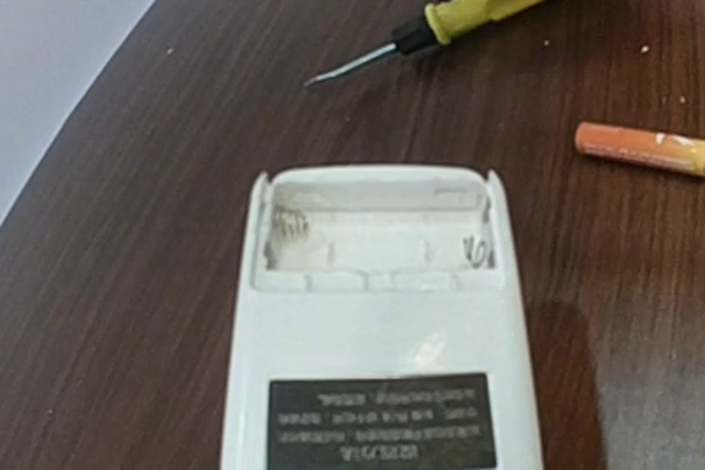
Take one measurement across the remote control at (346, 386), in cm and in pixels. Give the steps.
Real size: about 5.2 cm
Edges: (227, 386), (534, 386)
Size in pixels = 534 - 227 = 307 px
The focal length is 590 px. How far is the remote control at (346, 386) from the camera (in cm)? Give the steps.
Depth = focal length * real size / size in pixels = 590 * 5.2 / 307 = 10.0 cm
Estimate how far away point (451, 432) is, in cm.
9.0
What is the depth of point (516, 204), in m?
0.184
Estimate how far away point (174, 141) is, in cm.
35.4
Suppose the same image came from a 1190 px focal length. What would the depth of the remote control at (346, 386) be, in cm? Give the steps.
Depth = focal length * real size / size in pixels = 1190 * 5.2 / 307 = 20.2 cm
